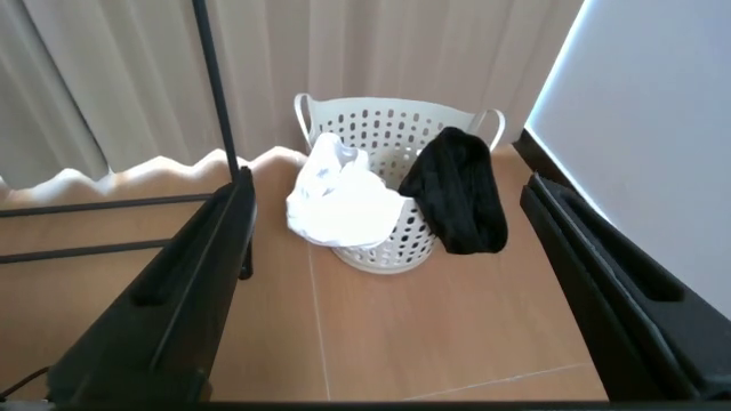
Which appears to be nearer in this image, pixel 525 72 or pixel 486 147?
pixel 486 147

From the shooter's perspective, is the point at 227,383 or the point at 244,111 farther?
the point at 244,111

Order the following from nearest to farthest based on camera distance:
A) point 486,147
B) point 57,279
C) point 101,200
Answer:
1. point 486,147
2. point 57,279
3. point 101,200

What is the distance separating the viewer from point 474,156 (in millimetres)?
735

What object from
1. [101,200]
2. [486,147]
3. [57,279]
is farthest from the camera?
[101,200]

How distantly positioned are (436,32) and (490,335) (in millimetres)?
825

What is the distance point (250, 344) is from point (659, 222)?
1.031m

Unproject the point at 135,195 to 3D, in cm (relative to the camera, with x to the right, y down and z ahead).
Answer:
(-68.9, -2.7, 111.1)

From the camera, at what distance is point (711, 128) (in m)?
0.790

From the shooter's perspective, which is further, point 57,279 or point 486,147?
point 57,279

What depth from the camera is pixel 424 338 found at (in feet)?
2.835

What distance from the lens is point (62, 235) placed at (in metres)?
0.985

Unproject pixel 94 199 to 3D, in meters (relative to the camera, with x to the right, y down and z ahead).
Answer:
(-0.799, -0.016, 1.089)

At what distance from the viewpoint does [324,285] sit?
94.6cm

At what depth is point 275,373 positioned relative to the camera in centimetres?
78.4

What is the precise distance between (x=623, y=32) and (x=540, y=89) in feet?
1.038

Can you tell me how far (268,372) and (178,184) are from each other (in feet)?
2.238

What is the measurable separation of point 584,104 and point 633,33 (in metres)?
0.222

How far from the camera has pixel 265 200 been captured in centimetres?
114.0

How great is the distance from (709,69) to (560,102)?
0.442 m

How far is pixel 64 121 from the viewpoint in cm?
97.9

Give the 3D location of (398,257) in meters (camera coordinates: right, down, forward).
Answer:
(0.084, 0.129, 0.908)

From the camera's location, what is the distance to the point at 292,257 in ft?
3.279
